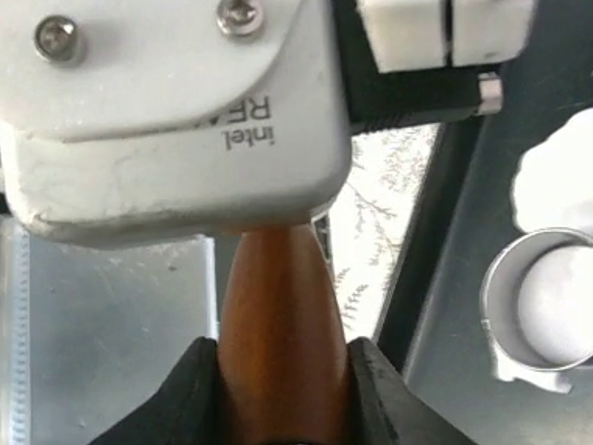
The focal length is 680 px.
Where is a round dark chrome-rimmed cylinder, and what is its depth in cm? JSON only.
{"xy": [537, 245], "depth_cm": 36.1}
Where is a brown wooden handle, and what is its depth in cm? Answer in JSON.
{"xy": [280, 324], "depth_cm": 12.7}
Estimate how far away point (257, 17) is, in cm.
7.1
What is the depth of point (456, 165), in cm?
40.7
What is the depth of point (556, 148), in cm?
36.7
